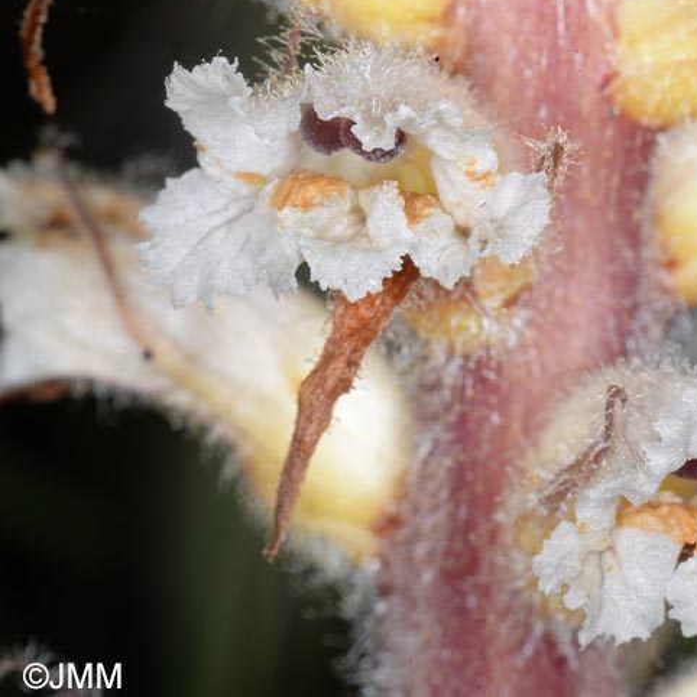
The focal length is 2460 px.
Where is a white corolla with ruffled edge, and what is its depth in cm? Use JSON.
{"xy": [333, 191], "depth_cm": 10.5}
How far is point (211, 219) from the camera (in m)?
0.11
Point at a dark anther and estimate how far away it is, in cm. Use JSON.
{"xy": [343, 138], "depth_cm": 10.5}
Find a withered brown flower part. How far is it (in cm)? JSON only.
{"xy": [333, 385], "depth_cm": 10.3}
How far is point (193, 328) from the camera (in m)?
0.13
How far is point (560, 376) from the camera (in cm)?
11.5
